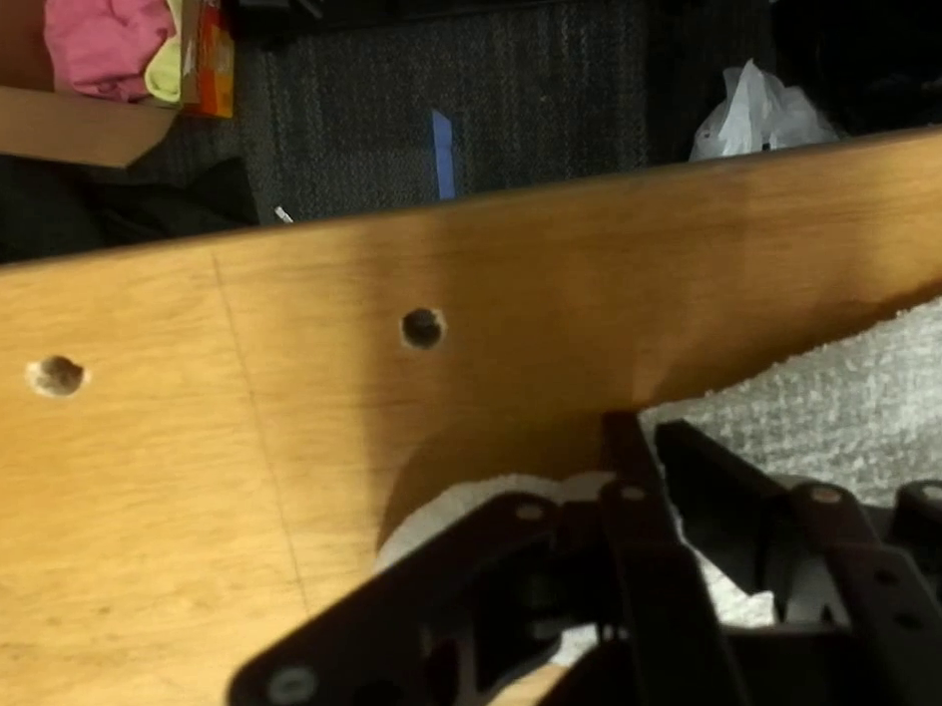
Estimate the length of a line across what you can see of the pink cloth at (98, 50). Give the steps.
Physical span ≈ 13.1 cm
Edge pixels: (49, 50), (158, 50)
Apparent span = 158 − 49 = 109 px
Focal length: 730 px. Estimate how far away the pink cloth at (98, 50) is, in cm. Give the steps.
Distance = focal length × physical span / apparent span = 730 × 13.1 / 109 = 87.7 cm
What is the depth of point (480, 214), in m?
0.157
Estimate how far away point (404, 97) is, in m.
0.998
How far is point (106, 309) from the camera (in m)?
0.159
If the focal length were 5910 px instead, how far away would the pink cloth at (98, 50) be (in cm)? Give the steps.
Distance = focal length × physical span / apparent span = 5910 × 13.1 / 109 = 710.3 cm
